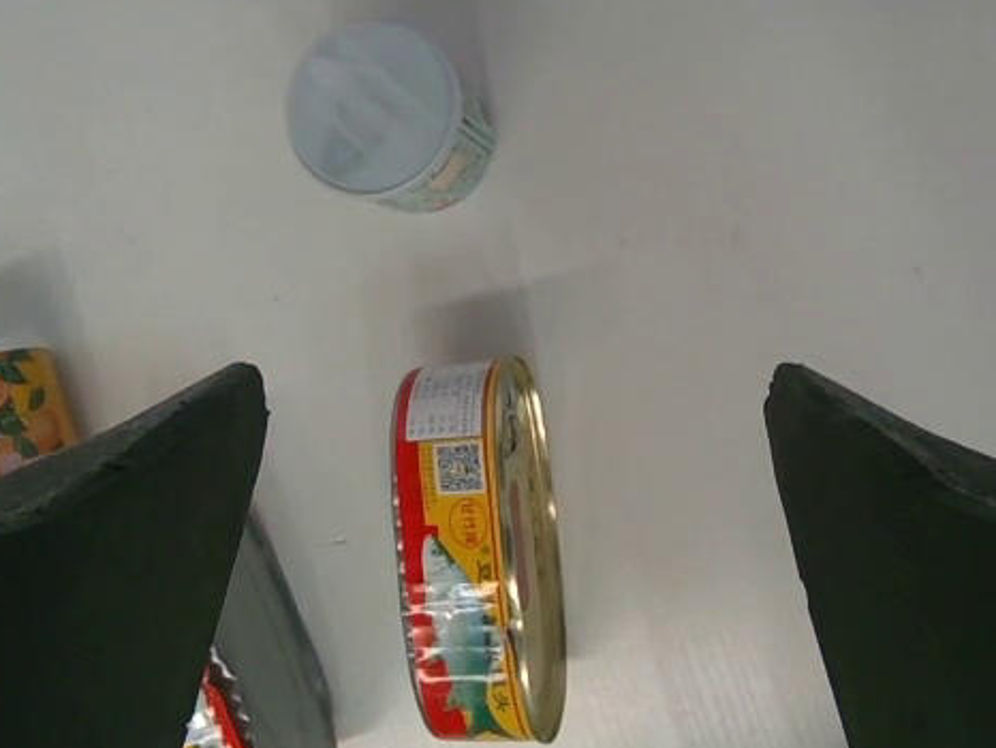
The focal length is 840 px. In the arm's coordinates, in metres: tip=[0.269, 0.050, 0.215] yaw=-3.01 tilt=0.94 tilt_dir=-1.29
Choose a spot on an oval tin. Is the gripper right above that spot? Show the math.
Oval tin: pixel (475, 554)
Going straight down, the gripper lands at: (616, 339)
Offset right in the picture: about -0.044 m
Offset up in the picture: about -0.074 m
Picture right, in the arm's axes = (cos(yaw), sin(yaw)) = (cos(-3.01), sin(-3.01)) = (-0.991, -0.131)
Picture up, in the arm's axes = (-sin(yaw), cos(yaw)) = (0.131, -0.991)
Move = offset right * picture right + offset up * picture up = -0.044 * (-0.991, -0.131) + (-0.074) * (0.131, -0.991) = (0.034, 0.079) m
Goal = tip + move = (0.269, 0.050) + (0.034, 0.079) = (0.303, 0.129) m
Distance to move = sqrt(0.034^2 + 0.079^2) = 0.086 m
Lined up (within 0.02 m)? 0.086 >= 0.02, so no
